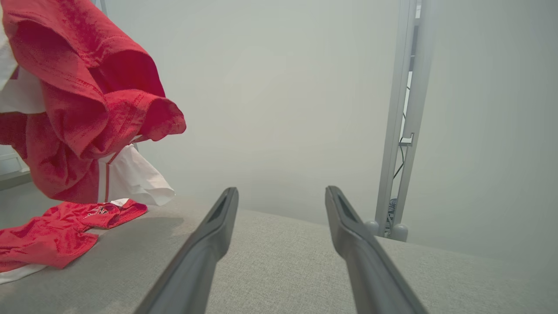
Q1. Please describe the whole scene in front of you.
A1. Two dark gripper fingers reach forward over a grey, speckled surface with a pale wall behind it. Red and white cloth hangs at the upper left, and more red cloth lies below it. A vertical metal frame with a cable stands towards the right.

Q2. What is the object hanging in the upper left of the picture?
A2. It is a piece of red and white fabric that looks like a garment.

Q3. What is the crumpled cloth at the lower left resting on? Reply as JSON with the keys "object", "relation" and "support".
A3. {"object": "red cloth", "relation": "on", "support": "grey surface"}

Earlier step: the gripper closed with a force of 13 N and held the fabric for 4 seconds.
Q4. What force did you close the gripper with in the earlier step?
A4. The gripper closed with a force of 13 N.

Q5. What distance separates the point near x=399, y=108 from the table near x=283, y=262 in centimetres? No need to be exact.
A5. approximately 46 centimeters

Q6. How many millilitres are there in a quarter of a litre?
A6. 250 millilitres

